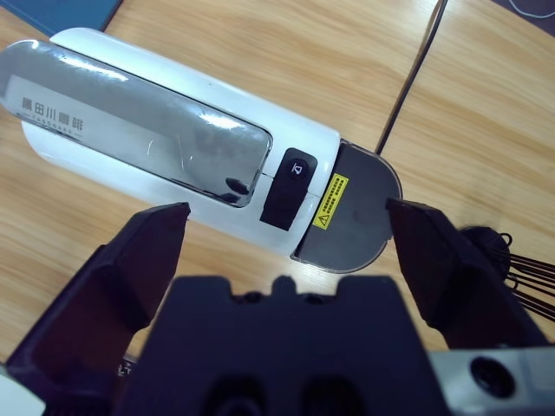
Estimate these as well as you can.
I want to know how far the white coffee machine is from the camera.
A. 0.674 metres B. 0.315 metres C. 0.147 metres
C
